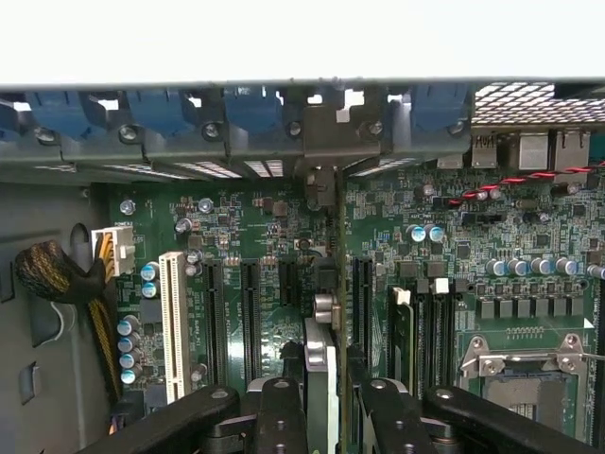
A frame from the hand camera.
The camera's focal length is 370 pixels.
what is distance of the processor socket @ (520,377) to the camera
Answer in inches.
8.4 in.

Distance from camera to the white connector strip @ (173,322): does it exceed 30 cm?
No.

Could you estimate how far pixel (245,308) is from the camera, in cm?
20.5 cm.

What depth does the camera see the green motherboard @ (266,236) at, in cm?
20.3 cm.

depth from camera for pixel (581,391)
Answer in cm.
21.7 cm.

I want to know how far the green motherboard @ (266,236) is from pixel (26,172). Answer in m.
0.113 m.

